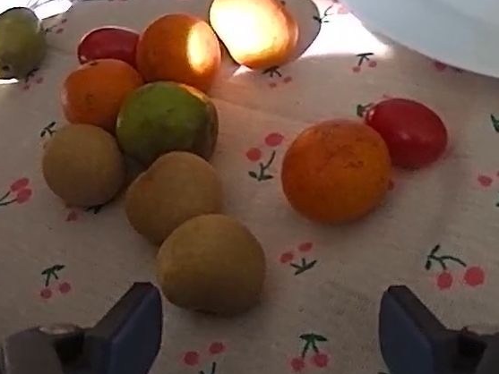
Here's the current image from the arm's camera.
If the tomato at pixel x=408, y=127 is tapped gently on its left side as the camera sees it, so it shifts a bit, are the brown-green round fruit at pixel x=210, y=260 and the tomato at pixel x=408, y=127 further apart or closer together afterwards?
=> further apart
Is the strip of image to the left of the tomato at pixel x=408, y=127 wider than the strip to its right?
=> yes
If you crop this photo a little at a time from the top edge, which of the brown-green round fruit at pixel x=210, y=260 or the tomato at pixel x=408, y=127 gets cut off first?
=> the tomato
